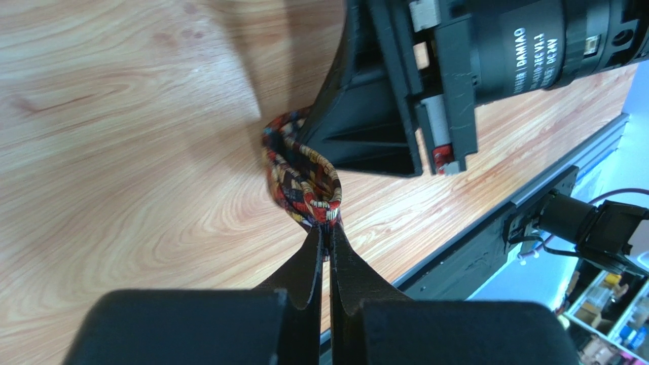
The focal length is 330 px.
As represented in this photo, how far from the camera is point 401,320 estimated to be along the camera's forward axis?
0.032 metres

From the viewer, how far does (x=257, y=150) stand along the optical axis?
7.82 inches

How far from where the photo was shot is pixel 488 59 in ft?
0.394

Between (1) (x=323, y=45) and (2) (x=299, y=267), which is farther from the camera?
(1) (x=323, y=45)

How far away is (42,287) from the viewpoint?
0.160 metres

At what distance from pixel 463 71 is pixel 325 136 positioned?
7.6 cm

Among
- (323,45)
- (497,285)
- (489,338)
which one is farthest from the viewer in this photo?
(497,285)

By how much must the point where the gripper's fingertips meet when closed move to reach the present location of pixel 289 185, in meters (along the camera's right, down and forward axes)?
(-0.018, -0.019, 0.005)

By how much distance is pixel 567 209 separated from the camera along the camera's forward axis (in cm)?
47.0

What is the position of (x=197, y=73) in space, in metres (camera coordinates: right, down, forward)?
(-0.065, -0.056, 0.163)

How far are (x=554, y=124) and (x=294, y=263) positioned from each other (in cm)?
48.0

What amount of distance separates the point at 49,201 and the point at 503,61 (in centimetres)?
20.0

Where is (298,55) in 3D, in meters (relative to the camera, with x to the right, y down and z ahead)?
(-0.017, -0.076, 0.190)

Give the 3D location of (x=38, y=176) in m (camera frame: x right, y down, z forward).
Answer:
(-0.127, -0.004, 0.142)

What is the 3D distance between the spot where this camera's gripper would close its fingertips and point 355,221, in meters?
0.131

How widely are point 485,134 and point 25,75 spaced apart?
0.359 metres

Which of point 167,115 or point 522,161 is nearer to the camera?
point 167,115

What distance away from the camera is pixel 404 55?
11.9 centimetres

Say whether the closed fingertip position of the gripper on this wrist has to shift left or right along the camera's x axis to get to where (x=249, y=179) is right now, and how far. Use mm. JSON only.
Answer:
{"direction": "left", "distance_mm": 49}

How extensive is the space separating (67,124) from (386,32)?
0.138m

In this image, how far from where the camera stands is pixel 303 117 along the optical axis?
19.6 cm

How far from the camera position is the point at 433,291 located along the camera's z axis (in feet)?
1.360

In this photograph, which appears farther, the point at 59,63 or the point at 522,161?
the point at 522,161

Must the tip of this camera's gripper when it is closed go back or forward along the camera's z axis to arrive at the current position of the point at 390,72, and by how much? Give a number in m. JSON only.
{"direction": "back", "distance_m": 0.025}

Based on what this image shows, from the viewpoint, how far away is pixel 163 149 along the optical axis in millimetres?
167

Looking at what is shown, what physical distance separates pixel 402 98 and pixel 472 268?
39.8 centimetres

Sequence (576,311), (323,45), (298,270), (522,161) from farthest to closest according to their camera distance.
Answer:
(576,311) → (522,161) → (323,45) → (298,270)
